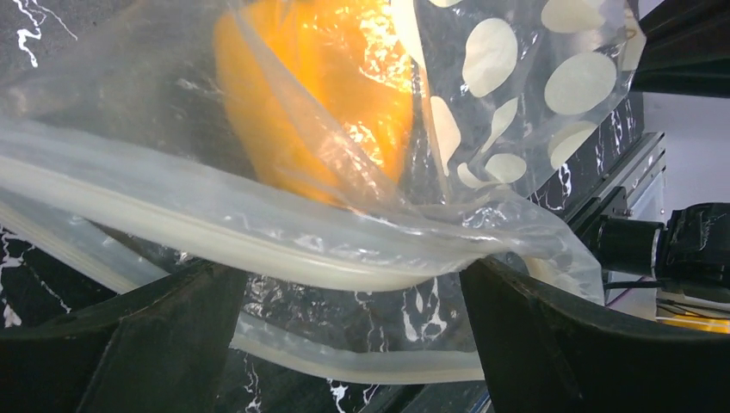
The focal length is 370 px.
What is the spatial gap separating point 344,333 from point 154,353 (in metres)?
0.145

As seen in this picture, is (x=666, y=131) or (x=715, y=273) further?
(x=666, y=131)

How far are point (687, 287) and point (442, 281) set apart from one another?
10.65 inches

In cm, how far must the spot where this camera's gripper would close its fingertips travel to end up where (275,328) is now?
7.0

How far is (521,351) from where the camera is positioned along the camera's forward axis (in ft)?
0.312

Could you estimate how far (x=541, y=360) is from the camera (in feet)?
0.277

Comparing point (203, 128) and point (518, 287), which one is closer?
point (518, 287)

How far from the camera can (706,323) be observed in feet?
2.053

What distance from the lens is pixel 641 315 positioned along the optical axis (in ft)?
1.960

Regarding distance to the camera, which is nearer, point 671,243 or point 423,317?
point 423,317

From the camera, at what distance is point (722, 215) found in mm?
350

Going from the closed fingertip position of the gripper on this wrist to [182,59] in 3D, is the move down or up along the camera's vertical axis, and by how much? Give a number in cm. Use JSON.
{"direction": "up", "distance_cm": 7.7}

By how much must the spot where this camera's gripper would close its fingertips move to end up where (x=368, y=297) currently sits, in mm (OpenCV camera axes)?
(9, 35, 77)

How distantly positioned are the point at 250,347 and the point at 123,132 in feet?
0.353

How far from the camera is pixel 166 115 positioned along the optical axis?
143mm

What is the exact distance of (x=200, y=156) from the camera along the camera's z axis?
0.484 ft

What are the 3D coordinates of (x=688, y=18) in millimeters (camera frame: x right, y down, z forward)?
(141, -82, 158)

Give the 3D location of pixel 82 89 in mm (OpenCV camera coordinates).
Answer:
(-98, -43, 130)

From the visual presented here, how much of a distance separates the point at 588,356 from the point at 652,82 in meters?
0.173

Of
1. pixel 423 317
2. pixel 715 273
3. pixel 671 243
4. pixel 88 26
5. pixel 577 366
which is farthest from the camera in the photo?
pixel 671 243

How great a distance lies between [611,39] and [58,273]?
0.807 feet

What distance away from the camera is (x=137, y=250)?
143 millimetres

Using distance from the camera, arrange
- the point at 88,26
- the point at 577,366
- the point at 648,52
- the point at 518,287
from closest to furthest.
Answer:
1. the point at 577,366
2. the point at 518,287
3. the point at 88,26
4. the point at 648,52

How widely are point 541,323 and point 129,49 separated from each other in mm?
163

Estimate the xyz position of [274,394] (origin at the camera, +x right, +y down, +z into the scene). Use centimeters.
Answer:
(-4.3, 9.5, 19.1)

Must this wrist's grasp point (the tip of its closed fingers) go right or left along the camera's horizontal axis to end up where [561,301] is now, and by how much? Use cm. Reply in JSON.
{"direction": "right", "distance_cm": 5.2}

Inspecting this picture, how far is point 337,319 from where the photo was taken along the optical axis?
0.213 metres
